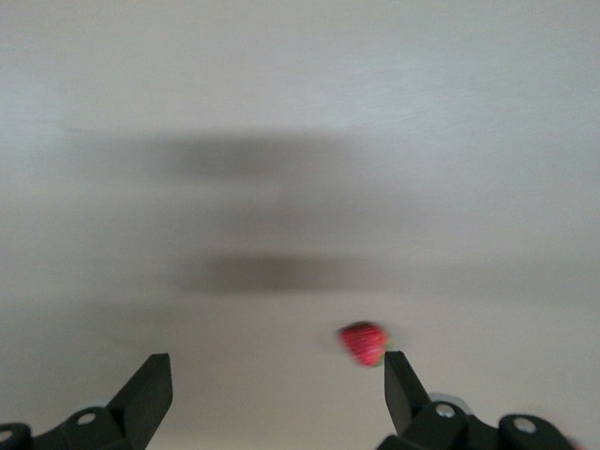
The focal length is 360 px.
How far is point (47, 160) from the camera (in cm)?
27.1
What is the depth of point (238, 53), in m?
0.247
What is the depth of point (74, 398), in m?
0.324
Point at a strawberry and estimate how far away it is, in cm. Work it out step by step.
Position in the image: (366, 339)
Edges: (351, 353), (382, 329)
Size in the image = √((382 - 351)² + (353 - 329)²) = 39 px
Real size ≈ 3.2 cm
Depth = focal length · real size / size in the image = 360 · 3.2 / 39 = 29.5 cm
